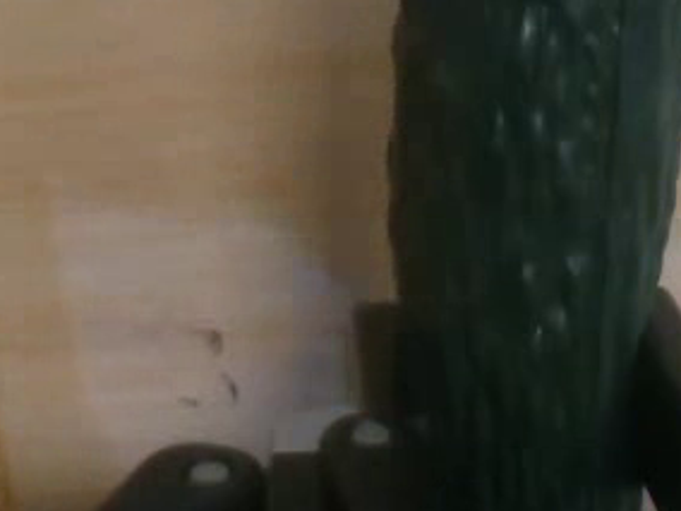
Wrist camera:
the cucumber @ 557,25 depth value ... 15 cm
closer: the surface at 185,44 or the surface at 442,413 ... the surface at 442,413
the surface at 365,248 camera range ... 24 cm
